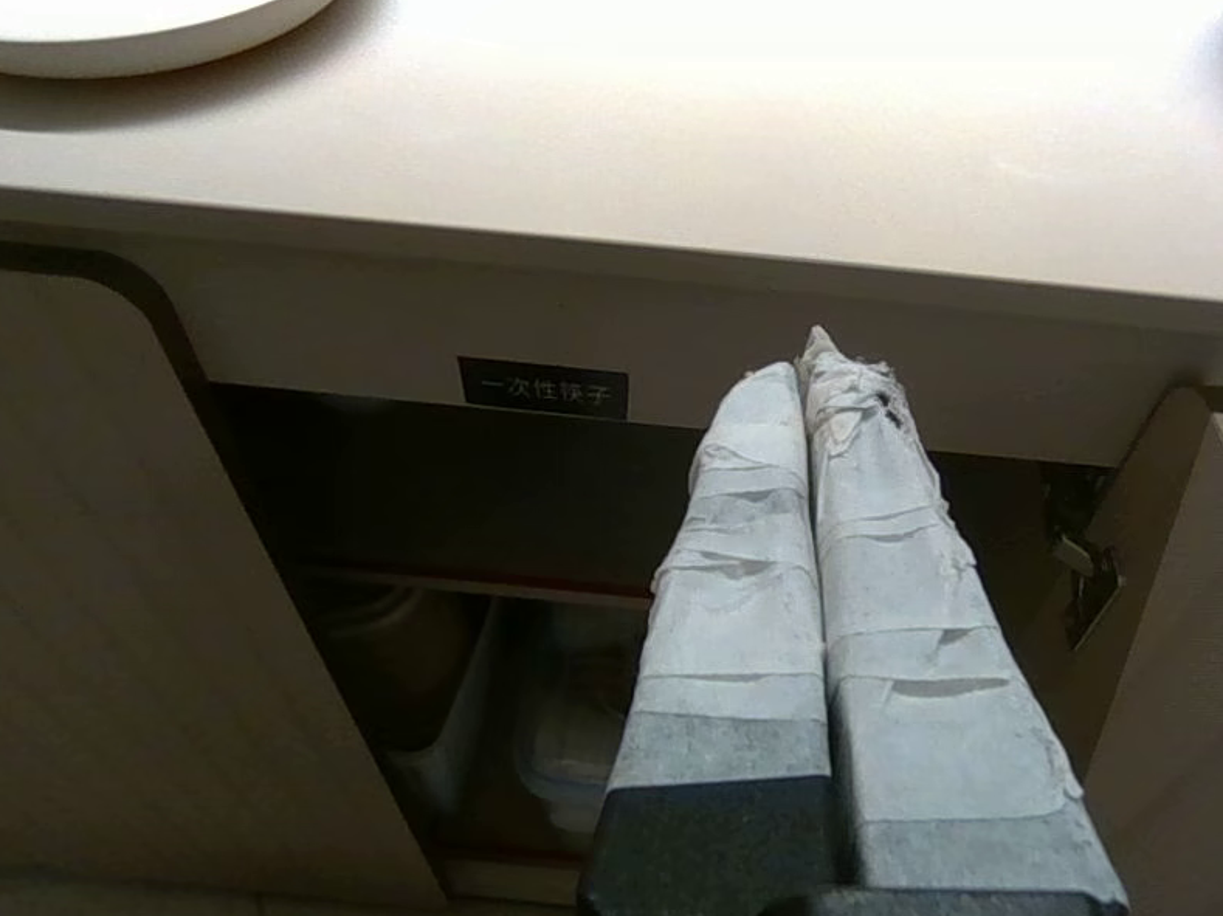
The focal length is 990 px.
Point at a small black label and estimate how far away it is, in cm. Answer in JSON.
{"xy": [544, 386], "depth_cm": 40.7}
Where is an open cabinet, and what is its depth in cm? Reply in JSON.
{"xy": [454, 499], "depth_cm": 71.0}
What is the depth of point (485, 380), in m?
0.408
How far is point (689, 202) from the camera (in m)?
0.346
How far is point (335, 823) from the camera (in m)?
0.821
